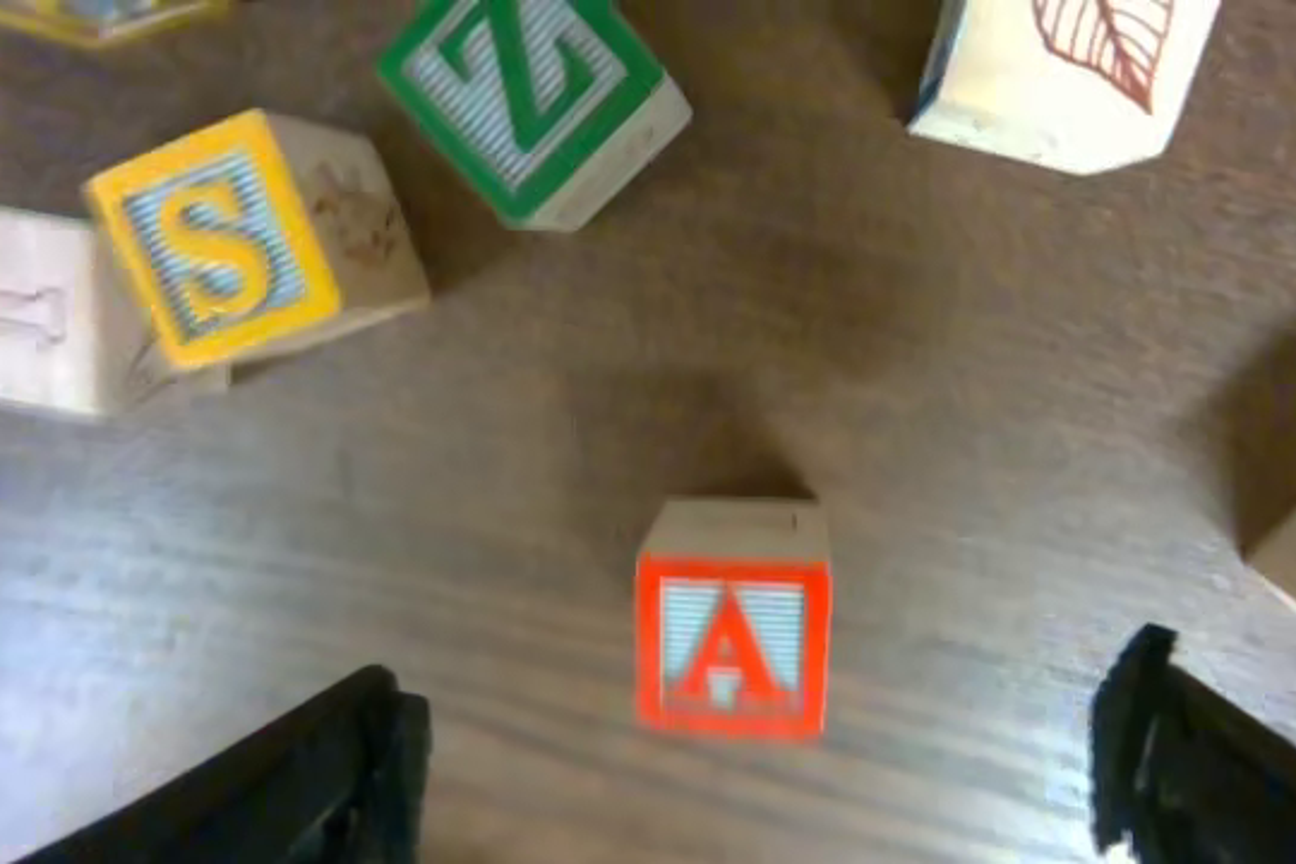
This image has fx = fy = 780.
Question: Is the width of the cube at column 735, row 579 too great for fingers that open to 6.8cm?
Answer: No

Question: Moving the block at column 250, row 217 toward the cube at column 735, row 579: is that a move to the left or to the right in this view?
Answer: Right

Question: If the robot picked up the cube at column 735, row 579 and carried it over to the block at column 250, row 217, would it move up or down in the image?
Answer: Up

